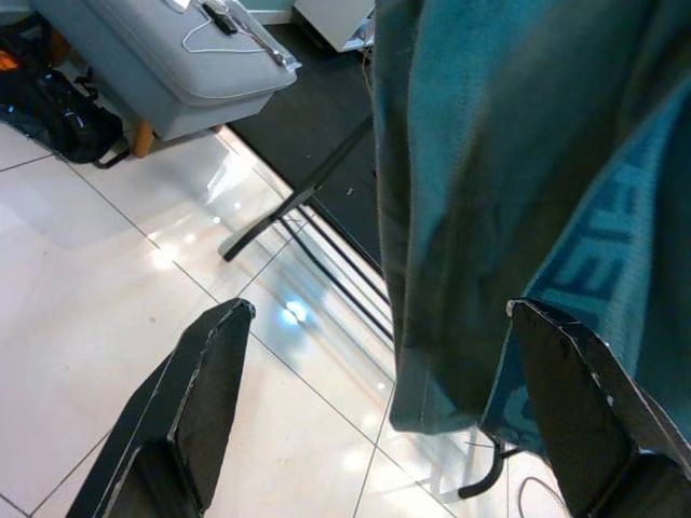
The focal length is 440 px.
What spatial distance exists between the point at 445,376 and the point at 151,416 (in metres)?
0.098

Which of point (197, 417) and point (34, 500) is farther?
point (34, 500)

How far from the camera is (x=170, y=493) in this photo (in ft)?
0.228

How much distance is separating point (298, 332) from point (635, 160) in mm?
1090

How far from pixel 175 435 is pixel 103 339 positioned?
899mm

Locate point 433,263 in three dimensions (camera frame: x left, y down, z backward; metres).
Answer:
(-0.025, 0.002, -0.132)

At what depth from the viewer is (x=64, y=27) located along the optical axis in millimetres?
981

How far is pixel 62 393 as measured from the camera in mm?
752

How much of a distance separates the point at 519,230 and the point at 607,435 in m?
0.076

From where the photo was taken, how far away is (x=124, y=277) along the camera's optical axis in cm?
92.7

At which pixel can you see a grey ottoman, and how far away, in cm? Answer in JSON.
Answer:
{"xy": [183, 59], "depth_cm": 92.3}

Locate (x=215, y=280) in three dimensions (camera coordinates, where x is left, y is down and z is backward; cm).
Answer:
(32.7, 5.5, -107.5)

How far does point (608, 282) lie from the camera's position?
11.9cm

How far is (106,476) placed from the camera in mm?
61

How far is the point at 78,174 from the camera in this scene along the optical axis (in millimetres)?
985

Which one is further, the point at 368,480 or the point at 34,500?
the point at 368,480

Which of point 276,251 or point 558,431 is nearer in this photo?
point 558,431

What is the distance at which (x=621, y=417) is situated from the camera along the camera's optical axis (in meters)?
0.070
